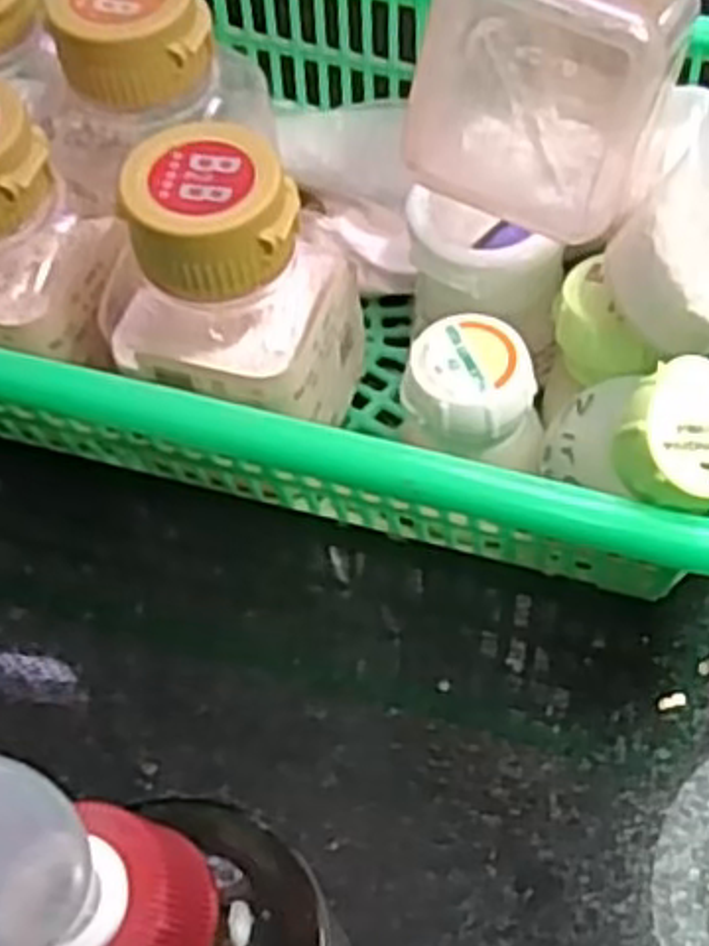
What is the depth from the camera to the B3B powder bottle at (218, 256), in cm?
23.7
